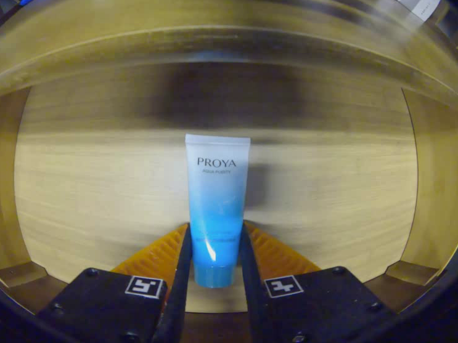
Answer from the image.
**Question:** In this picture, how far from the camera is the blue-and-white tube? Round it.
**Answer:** Maybe 4 inches.

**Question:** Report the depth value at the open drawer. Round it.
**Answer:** Around 5 inches.

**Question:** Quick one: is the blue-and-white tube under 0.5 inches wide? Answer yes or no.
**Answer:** No

